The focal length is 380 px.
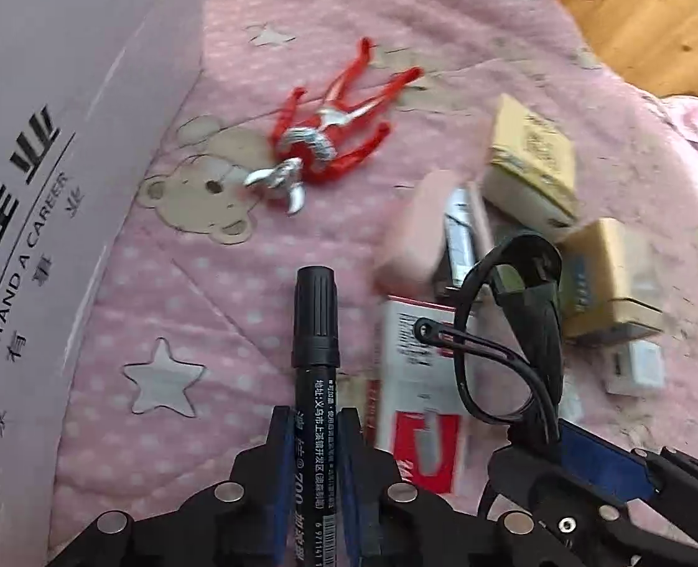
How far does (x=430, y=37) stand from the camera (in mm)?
211

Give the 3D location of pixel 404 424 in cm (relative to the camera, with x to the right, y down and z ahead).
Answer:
(2.0, 4.7, 12.2)

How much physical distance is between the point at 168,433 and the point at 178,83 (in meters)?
0.141

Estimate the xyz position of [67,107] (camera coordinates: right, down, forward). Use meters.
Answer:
(-0.066, -0.045, 0.066)

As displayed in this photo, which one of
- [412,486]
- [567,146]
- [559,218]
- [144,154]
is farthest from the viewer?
[567,146]

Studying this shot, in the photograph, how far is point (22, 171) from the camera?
0.189ft

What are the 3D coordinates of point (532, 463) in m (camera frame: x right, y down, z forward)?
(0.063, 0.058, 0.107)

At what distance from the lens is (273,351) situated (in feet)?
0.434

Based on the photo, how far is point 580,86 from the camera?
0.263 m

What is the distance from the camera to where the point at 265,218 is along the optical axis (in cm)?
14.7

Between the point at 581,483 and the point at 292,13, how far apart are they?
26.7 cm

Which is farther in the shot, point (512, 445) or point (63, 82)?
point (512, 445)

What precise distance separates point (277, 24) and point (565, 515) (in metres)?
0.263

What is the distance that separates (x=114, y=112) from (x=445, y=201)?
0.124 metres

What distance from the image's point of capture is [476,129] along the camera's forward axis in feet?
0.645

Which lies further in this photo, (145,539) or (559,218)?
(559,218)

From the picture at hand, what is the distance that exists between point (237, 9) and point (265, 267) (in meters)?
0.173

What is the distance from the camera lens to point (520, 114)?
183 mm

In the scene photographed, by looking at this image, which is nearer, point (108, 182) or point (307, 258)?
point (108, 182)

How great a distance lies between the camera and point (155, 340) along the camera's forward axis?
0.397 feet

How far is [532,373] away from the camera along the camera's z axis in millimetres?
110

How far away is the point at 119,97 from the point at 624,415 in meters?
0.283

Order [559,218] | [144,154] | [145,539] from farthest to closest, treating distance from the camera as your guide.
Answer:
1. [559,218]
2. [144,154]
3. [145,539]
